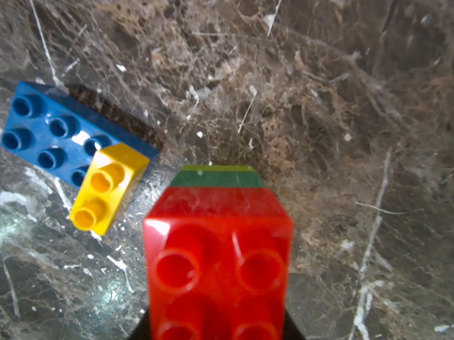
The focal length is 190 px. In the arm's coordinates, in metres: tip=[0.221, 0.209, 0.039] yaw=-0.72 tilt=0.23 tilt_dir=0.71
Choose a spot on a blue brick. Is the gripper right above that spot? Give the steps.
Blue brick: at (53, 129)
Going straight down, the gripper lands at: (215, 239)
Error right in the picture ≈ -0.075 m
Error up in the picture ≈ 0.067 m
Picture right, in the arm's axes = (cos(yaw), sin(yaw)) = (cos(-0.72), sin(-0.72)) = (0.752, -0.659)
Picture up, in the arm's axes = (-sin(yaw), cos(yaw)) = (0.659, 0.752)
Move = error right * picture right + error up * picture up = -0.075 * (0.752, -0.659) + 0.067 * (0.659, 0.752) = (-0.012, 0.100) m
New position = tip + move = (0.221, 0.209) + (-0.012, 0.100) = (0.209, 0.309) m
Length of the move = sqrt((-0.012)^2 + 0.100^2) = 0.101 m
Lined up (within 0.02 m)? 0.101 >= 0.02, so no
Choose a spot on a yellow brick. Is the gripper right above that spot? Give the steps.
Yellow brick: at (109, 188)
Going straight down, the gripper lands at: (215, 239)
Error right in the picture ≈ -0.041 m
Error up in the picture ≈ 0.048 m
Picture right, in the arm's axes = (cos(yaw), sin(yaw)) = (cos(-0.72), sin(-0.72)) = (0.752, -0.659)
Picture up, in the arm's axes = (-sin(yaw), cos(yaw)) = (0.659, 0.752)
Move = error right * picture right + error up * picture up = -0.041 * (0.752, -0.659) + 0.048 * (0.659, 0.752) = (0.001, 0.063) m
New position = tip + move = (0.221, 0.209) + (0.001, 0.063) = (0.222, 0.272) m
Length of the move = sqrt(0.001^2 + 0.063^2) = 0.063 m
Lined up (within 0.02 m)? 0.063 >= 0.02, so no
